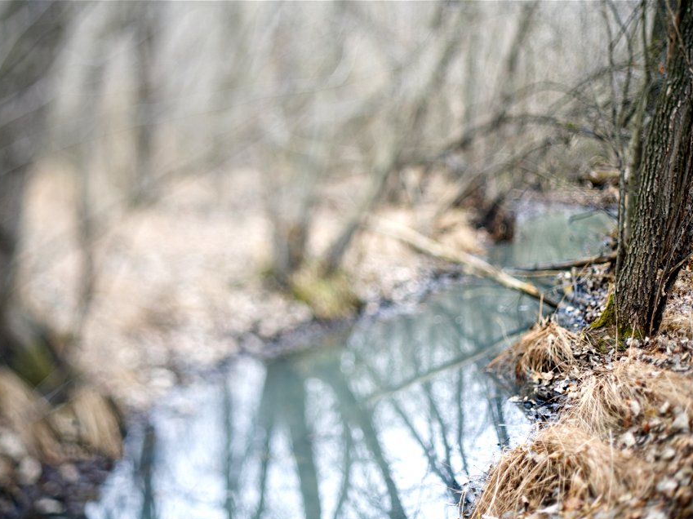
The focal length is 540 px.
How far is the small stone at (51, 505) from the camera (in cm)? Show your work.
Edges: (34, 506), (63, 507)
Real size ≈ 31.3 cm
Size in the image = √((63 - 34)² + (507 - 506)²) = 29 px
Distance from the camera = focal length × real size / size in the image = 540 × 31.3 / 29 = 582.8 cm
